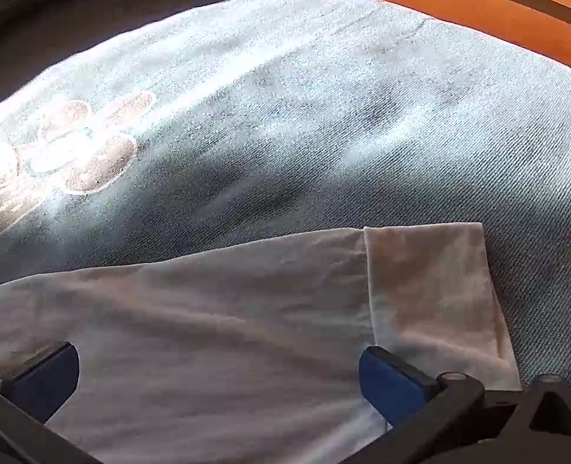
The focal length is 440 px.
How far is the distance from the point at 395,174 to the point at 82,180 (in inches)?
7.42

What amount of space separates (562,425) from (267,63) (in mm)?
288

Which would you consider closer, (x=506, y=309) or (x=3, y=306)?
(x=506, y=309)

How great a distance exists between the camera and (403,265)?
0.549ft

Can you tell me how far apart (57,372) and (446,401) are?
0.096 m

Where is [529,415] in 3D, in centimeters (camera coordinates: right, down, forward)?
(5.0, 3.5, 7.3)

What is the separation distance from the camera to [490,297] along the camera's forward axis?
0.491 ft

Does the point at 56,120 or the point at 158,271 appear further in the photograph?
the point at 56,120

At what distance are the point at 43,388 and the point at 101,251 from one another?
0.413ft

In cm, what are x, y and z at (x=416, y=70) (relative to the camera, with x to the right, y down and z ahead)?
(8.6, -10.2, 26.3)

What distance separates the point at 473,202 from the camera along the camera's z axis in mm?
182

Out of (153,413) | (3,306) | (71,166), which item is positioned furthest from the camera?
(71,166)

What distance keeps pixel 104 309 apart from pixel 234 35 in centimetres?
26.3

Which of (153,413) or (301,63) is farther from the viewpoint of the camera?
(301,63)

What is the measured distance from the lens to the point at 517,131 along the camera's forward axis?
0.206 m

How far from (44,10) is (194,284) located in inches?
24.70

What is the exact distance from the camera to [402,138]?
221 millimetres

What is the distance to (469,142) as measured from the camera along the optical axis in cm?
20.7

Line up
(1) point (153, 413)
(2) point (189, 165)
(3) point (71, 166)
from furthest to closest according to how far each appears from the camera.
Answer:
1. (3) point (71, 166)
2. (2) point (189, 165)
3. (1) point (153, 413)

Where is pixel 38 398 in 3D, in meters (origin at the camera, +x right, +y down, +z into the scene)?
(-0.060, 0.041, 0.092)

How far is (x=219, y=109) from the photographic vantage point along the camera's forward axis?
27.5cm

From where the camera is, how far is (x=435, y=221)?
0.179 meters

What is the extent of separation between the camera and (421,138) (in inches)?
8.52
